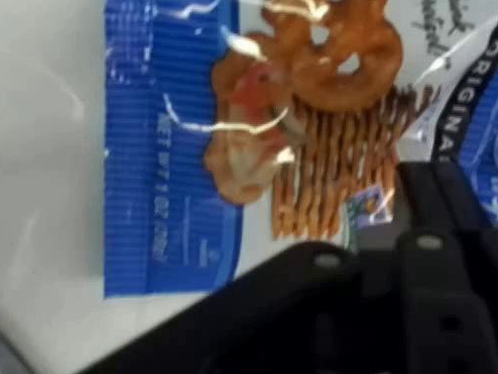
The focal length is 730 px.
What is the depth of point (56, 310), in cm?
24.5
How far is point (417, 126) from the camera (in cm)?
21.7
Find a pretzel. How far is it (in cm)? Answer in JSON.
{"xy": [334, 89], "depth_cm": 21.1}
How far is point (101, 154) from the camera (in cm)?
22.5
